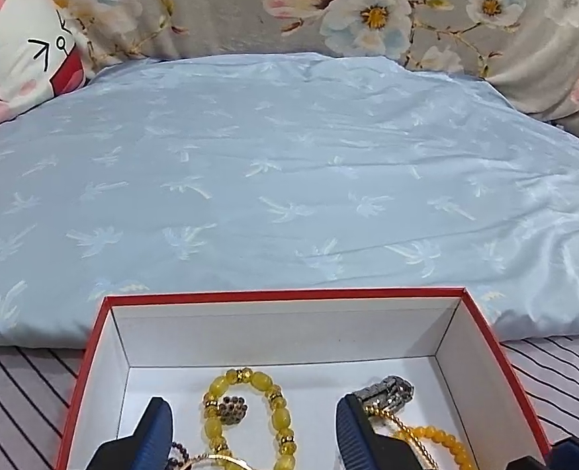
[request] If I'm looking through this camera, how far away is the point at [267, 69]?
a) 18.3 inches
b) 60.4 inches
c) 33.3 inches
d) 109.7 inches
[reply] c
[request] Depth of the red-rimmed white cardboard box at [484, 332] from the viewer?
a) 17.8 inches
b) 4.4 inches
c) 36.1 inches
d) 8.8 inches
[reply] d
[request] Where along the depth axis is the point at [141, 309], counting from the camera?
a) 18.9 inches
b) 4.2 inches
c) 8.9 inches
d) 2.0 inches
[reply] c
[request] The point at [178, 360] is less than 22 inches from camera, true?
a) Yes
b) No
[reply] a
